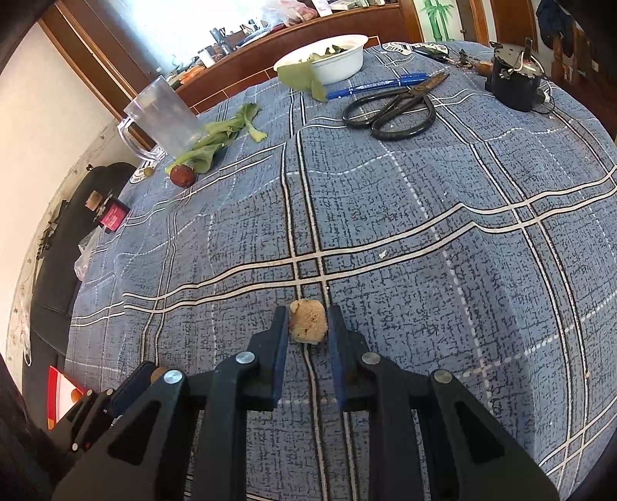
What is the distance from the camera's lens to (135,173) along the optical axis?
43.9 centimetres

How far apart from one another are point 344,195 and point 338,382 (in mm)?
128

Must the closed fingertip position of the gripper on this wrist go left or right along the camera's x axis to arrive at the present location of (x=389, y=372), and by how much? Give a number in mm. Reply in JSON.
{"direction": "right", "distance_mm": 27}

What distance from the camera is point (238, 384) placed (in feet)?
0.210

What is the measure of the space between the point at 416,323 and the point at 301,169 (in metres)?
0.137

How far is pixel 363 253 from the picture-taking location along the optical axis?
137 millimetres

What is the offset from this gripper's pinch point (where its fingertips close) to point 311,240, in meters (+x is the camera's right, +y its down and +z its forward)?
(0.002, -0.045, 0.019)

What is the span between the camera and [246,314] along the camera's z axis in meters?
0.144

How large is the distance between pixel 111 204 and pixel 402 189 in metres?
0.460

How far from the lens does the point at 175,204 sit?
0.873ft

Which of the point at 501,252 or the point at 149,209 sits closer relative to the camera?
the point at 501,252

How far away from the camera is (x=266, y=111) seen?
304 millimetres

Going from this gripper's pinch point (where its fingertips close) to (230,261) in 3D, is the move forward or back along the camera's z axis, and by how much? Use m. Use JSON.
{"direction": "forward", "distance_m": 0.034}

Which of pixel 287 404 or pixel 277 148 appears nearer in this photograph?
pixel 287 404

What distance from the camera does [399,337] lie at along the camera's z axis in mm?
107

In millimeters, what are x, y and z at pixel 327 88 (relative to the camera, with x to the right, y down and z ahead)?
(29, -218, 255)

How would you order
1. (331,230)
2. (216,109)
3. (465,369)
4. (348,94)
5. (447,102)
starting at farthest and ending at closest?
1. (216,109)
2. (348,94)
3. (447,102)
4. (331,230)
5. (465,369)

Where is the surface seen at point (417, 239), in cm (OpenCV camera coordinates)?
(6.5, -0.8, 12.7)

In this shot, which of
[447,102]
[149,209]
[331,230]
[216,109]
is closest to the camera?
[331,230]

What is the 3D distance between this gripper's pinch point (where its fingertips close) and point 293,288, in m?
0.021

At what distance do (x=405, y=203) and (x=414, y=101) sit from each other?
13.9cm

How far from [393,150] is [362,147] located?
28mm

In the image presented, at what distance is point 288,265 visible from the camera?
14.5 centimetres

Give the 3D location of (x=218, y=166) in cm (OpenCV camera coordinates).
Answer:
(-10.8, -10.9, 26.6)

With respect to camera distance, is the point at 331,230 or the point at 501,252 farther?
the point at 331,230

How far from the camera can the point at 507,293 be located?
8.9 centimetres

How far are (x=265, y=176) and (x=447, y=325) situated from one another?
173mm
